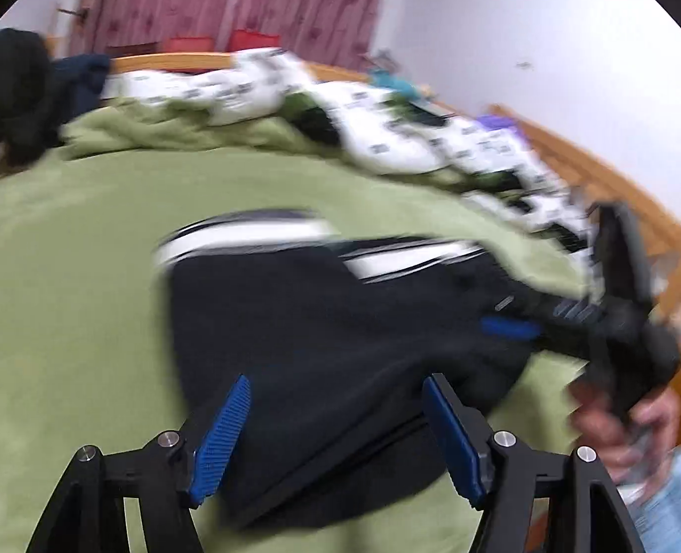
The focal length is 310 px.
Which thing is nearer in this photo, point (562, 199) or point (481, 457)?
point (481, 457)

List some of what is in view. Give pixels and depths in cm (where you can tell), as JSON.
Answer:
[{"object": "white patterned quilt", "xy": [391, 123], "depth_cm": 78.4}, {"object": "green bed cover", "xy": [58, 341]}]

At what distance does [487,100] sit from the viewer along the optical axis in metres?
1.429

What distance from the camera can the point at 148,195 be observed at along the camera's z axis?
0.424 meters

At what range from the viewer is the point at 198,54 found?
0.739 meters

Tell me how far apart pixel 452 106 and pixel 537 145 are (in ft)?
2.344

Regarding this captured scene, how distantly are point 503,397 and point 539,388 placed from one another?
0.083m

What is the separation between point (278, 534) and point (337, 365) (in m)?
0.122

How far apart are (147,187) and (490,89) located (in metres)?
1.803

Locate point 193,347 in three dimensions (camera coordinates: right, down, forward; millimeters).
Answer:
(-102, 48, 193)

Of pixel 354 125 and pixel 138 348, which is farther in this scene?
pixel 354 125

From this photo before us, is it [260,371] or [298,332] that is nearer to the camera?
[260,371]

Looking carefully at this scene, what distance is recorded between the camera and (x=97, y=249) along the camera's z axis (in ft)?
0.959

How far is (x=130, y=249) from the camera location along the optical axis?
30.8 centimetres

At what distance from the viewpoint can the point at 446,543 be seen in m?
0.144

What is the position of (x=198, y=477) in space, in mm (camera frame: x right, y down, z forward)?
(-35, 49, 58)

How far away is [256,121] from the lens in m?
0.690

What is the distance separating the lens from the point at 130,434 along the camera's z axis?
0.151m
